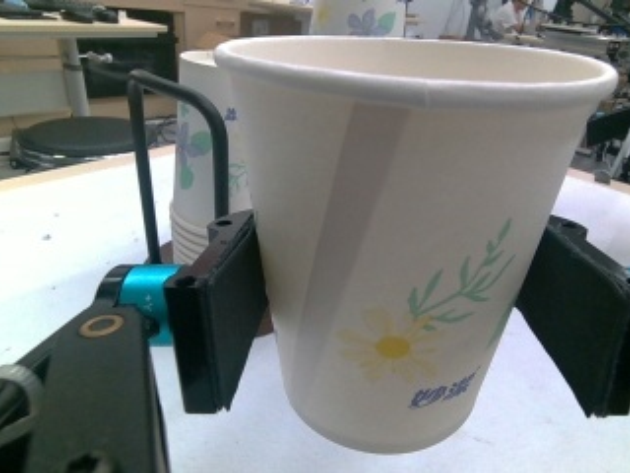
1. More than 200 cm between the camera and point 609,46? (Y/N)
N.
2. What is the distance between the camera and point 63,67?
It's about 169.4 cm away.
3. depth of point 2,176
I'd estimate 183.7 cm.
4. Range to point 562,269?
Estimated at 7.4 cm.
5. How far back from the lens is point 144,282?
About 7.6 cm.
